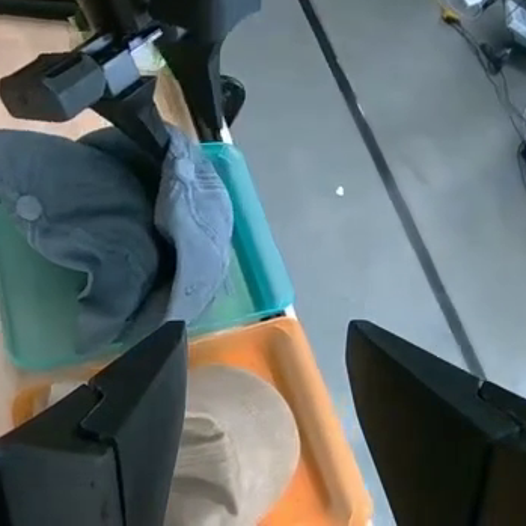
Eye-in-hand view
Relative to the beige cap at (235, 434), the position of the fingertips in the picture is higher.
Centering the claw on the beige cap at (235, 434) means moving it 0.5 centimeters left and 20.9 centimeters down.
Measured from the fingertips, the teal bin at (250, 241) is 40.5 centimeters away.
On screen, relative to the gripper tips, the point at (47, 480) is lower.
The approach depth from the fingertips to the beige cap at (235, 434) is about 21.3 centimeters.
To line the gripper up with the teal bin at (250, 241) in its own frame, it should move 1.3 centimeters right and 11.1 centimeters down.
